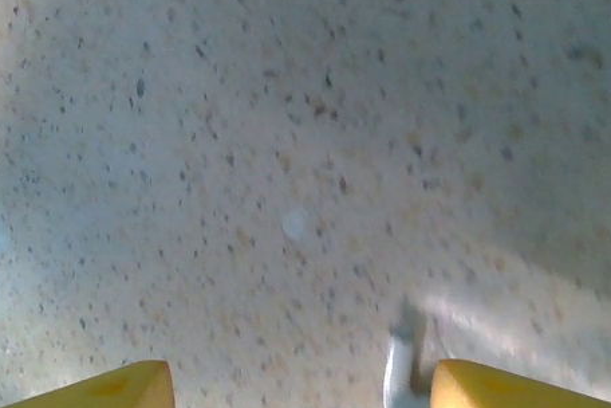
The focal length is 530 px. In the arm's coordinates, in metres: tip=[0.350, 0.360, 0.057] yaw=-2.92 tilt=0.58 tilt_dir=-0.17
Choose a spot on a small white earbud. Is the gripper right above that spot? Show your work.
Small white earbud: pixel (406, 395)
Spot straight below the gripper: (394, 293)
Offset right in the image ≈ 0.004 m
Offset up in the image ≈ -0.029 m
Image right, in the arm's axes = (cos(yaw), sin(yaw)) = (cos(-2.92), sin(-2.92)) = (-0.976, -0.220)
Image up, in the arm's axes = (-sin(yaw), cos(yaw)) = (0.220, -0.976)
Move = offset right · image right + offset up · image up = 0.004 · (-0.976, -0.220) + (-0.029) · (0.220, -0.976) = (-0.010, 0.027) m
Goal = tip + move = (0.350, 0.360) + (-0.010, 0.027) = (0.340, 0.387) m
Length of the move = √((-0.010)² + 0.027²) = 0.029 m
Lined up (within 0.02 m)? 0.029 ≥ 0.02, so no
